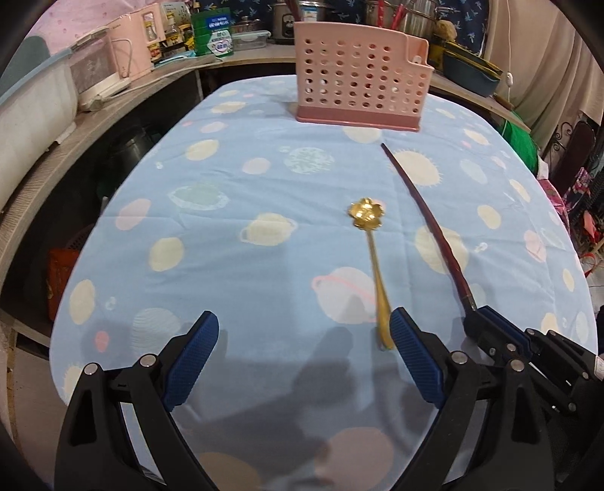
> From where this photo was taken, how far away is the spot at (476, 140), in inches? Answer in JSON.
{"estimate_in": 11.6}
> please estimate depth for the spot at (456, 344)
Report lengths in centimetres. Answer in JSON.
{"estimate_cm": 12.6}
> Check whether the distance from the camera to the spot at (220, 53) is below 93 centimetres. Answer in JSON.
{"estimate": true}
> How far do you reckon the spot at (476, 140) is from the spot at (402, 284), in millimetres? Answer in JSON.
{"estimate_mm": 351}
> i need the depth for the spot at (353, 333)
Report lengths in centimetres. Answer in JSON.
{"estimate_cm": 13.7}
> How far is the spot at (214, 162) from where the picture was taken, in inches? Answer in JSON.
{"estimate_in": 9.4}
